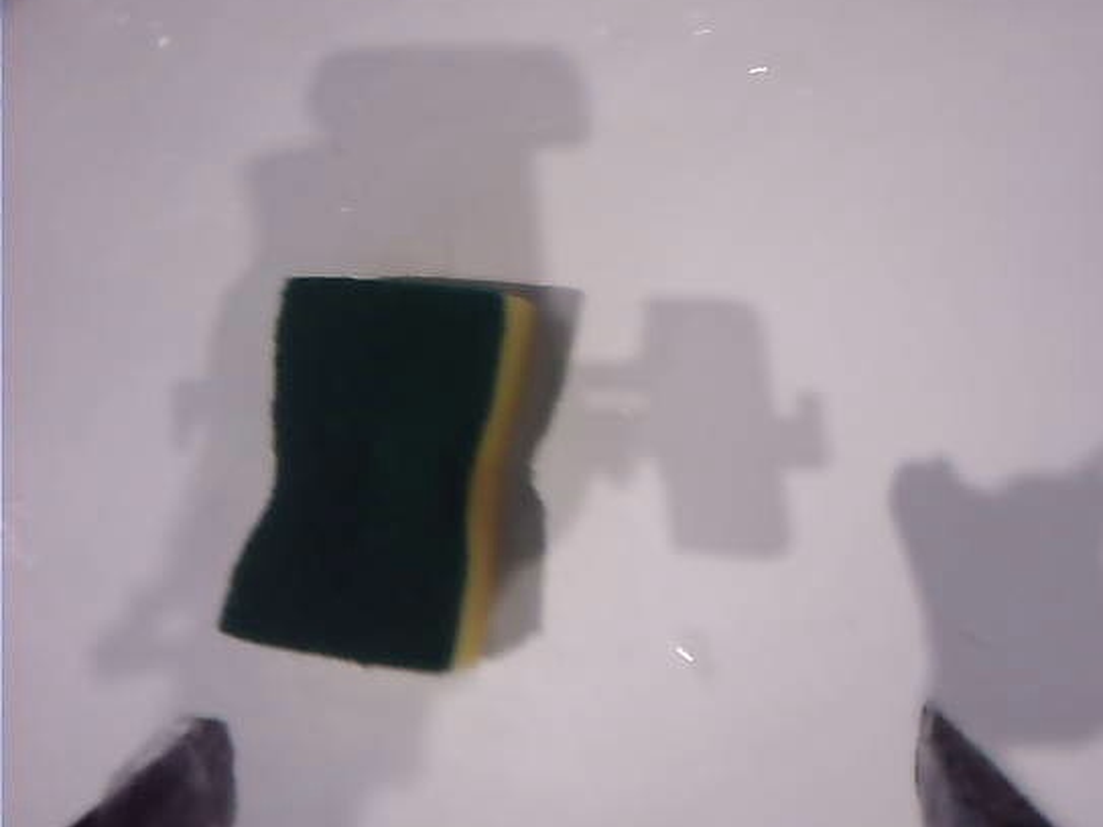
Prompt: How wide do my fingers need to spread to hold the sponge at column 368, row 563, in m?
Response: ~0.07 m

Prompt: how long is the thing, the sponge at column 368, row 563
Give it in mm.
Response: ~104 mm

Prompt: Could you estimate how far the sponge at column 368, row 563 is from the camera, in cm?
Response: ~25 cm

